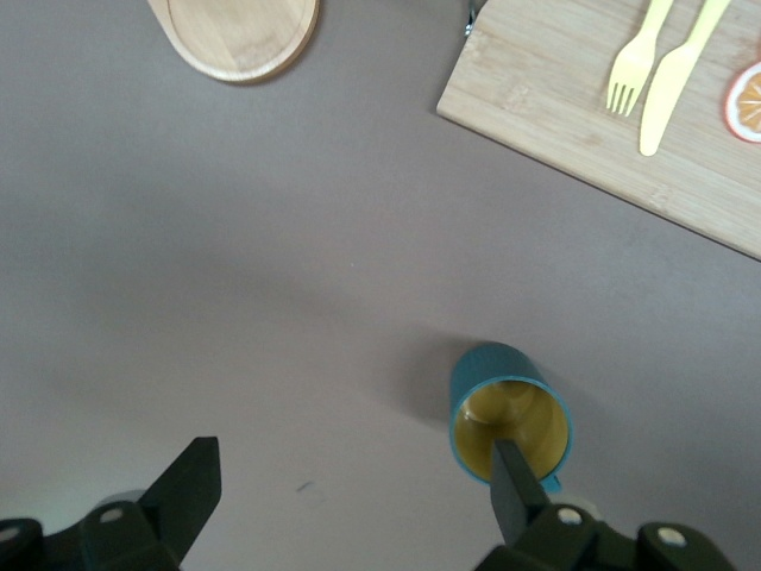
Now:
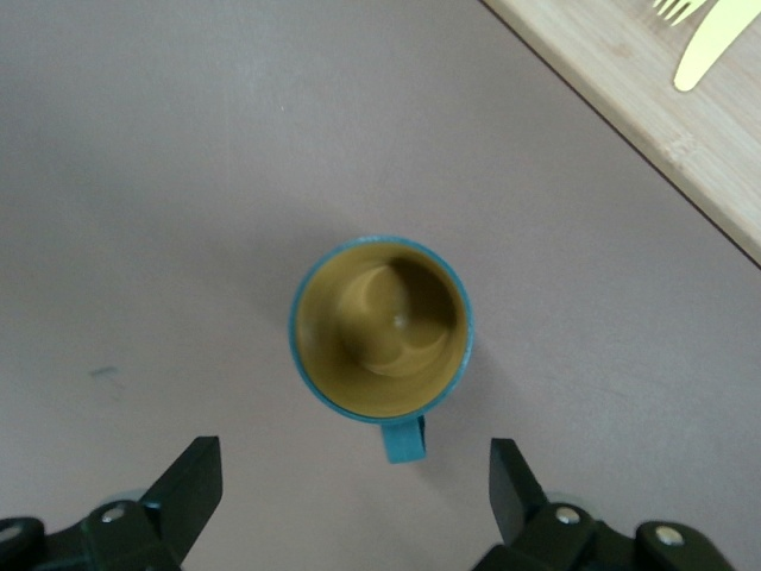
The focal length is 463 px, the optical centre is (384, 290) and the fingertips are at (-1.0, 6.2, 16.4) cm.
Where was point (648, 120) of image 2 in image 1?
[630, 185]
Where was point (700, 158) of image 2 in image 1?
[678, 200]
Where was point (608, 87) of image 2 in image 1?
[592, 171]
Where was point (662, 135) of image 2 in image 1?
[644, 192]
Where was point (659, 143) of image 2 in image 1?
[644, 199]
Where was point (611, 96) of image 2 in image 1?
[596, 177]
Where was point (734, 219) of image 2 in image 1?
[716, 234]
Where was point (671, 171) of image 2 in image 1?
[659, 214]
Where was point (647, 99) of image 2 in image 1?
[624, 170]
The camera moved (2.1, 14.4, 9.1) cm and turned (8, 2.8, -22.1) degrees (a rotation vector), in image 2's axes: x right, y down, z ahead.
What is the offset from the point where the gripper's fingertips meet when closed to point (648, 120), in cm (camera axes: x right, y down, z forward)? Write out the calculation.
In image 1: (630, 185)
Lens distortion: small
Without the rotation = (630, 185) rotated by (-8, -2.8, 22.1) degrees = (609, 343)
Disparity in y = 343 − 120 = 223 px
Pixels from centre = 343 − 290 = 53 px
Depth = (focal length × move down − pixels from centre × move ahead) / disparity = (463 × 14.4 − 53 × 9.1) / 223 = (6667.2 − 482.3) / 223 = 6184.9 / 223 = 27.7 cm
Right of the camera ≈ 16.0 cm
Down from the camera ≈ -10.3 cm
From the fingertips = (right, down, depth) − fingertips = (16.0, -10.3, 27.7) − (-1.0, 6.2, 16.4) = (17.0, -16.5, 11.3) cm
Between the fingers? no
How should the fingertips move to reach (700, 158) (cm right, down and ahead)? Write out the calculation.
In image 1: (678, 200)
Lens distortion: small
Without the rotation = (678, 200) rotated by (-8, -2.8, 22.1) degrees = (647, 375)
Disparity in y = 375 − 158 = 217 px
Pixels from centre = 375 − 290 = 85 px
Depth = (focal length × move down − pixels from centre × move ahead) / disparity = (463 × 14.4 − 85 × 9.1) / 217 = (6667.2 − 773.5) / 217 = 5893.7 / 217 = 27.2 cm
Right of the camera ≈ 18.9 cm
Down from the camera ≈ -7.9 cm
From the fingertips = (right, down, depth) − fingertips = (18.9, -7.9, 27.2) − (-1.0, 6.2, 16.4) = (19.9, -14.1, 10.8) cm
Between the fingers? no
